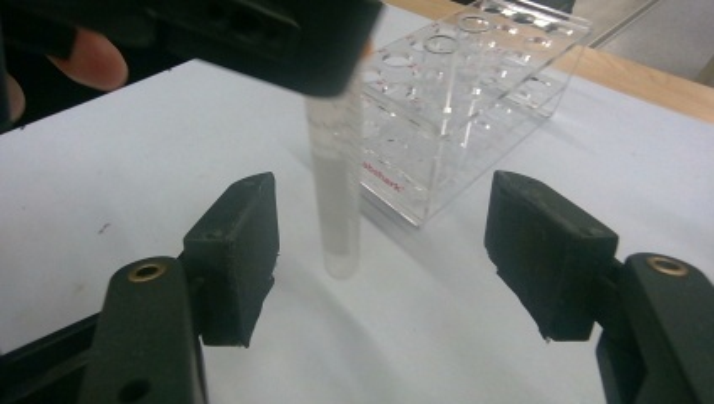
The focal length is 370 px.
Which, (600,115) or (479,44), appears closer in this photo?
(479,44)

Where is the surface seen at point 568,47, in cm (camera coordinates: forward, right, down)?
(21.9, 12.8, -9.3)

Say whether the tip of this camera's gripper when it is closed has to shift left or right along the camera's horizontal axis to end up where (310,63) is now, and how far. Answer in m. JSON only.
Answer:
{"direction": "left", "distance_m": 0.019}

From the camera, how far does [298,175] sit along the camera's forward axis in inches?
10.02

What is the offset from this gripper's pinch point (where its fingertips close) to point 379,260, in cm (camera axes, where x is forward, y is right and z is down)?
(9.7, 0.4, 2.7)

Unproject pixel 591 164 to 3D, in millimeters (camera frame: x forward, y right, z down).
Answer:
(253, 163, -26)

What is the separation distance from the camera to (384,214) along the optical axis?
231 millimetres

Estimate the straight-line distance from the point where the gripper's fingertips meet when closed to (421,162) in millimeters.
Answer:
83

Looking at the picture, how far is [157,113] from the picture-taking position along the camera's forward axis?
1.000 ft

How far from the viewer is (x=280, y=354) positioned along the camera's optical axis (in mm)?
177

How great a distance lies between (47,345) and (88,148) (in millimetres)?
273

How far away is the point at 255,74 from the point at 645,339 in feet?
0.277

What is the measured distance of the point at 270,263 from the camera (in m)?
0.092

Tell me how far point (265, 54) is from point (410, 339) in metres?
0.150

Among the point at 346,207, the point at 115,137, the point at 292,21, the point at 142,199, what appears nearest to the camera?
the point at 292,21

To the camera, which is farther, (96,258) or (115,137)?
(115,137)

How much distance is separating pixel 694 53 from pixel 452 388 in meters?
2.241

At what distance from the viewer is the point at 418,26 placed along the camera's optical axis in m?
0.393

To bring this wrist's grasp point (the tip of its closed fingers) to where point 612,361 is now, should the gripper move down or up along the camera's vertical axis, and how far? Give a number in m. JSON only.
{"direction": "down", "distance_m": 0.022}

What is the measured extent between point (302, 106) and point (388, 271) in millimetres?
169

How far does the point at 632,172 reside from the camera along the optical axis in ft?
0.809

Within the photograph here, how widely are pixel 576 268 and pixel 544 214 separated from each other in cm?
1.3

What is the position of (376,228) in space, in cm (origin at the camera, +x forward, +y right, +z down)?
(22.4, 1.2, 1.6)

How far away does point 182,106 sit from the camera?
310 millimetres

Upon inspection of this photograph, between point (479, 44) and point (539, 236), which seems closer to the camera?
point (539, 236)

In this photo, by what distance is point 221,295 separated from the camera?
0.072m

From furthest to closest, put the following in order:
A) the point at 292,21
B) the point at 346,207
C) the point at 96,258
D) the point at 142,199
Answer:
the point at 142,199, the point at 96,258, the point at 346,207, the point at 292,21
